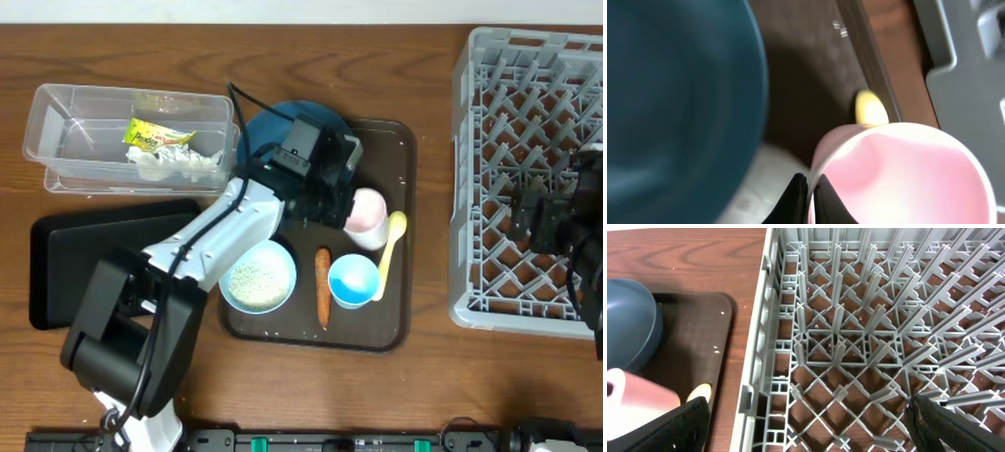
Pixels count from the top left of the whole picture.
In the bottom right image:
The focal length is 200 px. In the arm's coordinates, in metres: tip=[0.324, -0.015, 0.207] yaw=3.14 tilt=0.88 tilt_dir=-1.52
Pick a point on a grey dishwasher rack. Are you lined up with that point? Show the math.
Grey dishwasher rack: at (856, 321)
Going straight down, the gripper lands at: (812, 428)
Error right in the image ~ 0.074 m
Error up in the image ~ 0.159 m
Image right, in the arm's axes = (cos(yaw), sin(yaw)) = (cos(3.14), sin(3.14)) = (-1.000, 0.002)
Image up, in the arm's axes = (-sin(yaw), cos(yaw)) = (-0.002, -1.000)
Move = error right * image right + error up * image up = 0.074 * (-1.000, 0.002) + 0.159 * (-0.002, -1.000) = (-0.074, -0.159) m
New position = tip + move = (0.324, -0.015) + (-0.074, -0.159) = (0.250, -0.174) m
Distance to move = sqrt((-0.074)**2 + (-0.159)**2) = 0.175 m
Lined up (within 0.02 m)? 0.175 >= 0.02, so no
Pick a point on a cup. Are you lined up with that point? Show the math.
Cup: at (638, 399)
Going straight down, the gripper lands at: (812, 428)
Error right in the image ~ -0.199 m
Error up in the image ~ 0.026 m
Image right, in the arm's axes = (cos(yaw), sin(yaw)) = (cos(3.14), sin(3.14)) = (-1.000, 0.002)
Image up, in the arm's axes = (-sin(yaw), cos(yaw)) = (-0.002, -1.000)
Move = error right * image right + error up * image up = -0.199 * (-1.000, 0.002) + 0.026 * (-0.002, -1.000) = (0.199, -0.026) m
New position = tip + move = (0.324, -0.015) + (0.199, -0.026) = (0.523, -0.041) m
Distance to move = sqrt(0.199**2 + (-0.026)**2) = 0.201 m
Lined up (within 0.02 m)? 0.201 >= 0.02, so no
